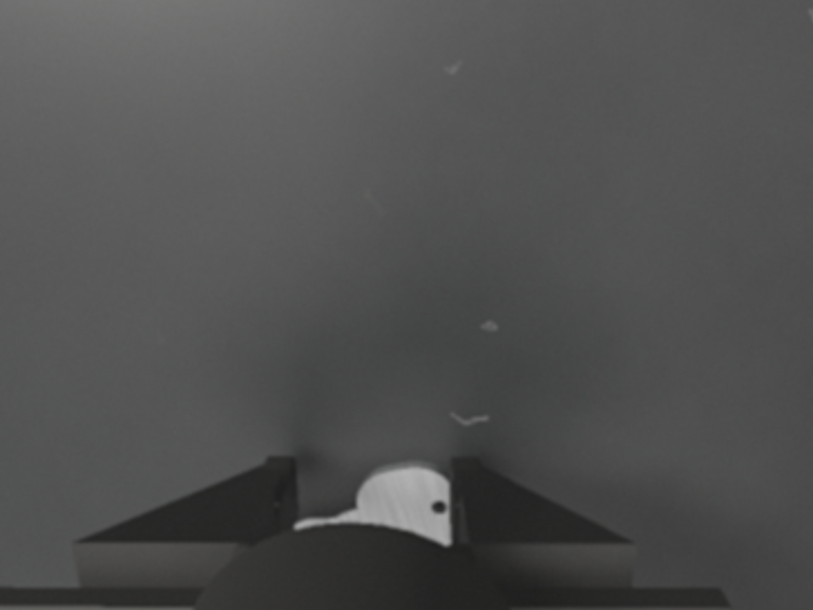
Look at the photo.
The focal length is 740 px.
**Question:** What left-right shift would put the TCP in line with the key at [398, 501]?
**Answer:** 0.6 cm to the right

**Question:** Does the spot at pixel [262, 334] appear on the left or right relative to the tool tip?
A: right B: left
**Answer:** B

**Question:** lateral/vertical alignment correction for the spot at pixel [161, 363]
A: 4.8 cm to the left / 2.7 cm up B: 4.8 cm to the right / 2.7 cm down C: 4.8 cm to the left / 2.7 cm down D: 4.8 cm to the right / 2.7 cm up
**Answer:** A

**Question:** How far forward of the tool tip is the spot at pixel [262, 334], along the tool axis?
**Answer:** 0.6 cm

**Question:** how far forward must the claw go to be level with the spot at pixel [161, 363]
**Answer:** 0.8 cm

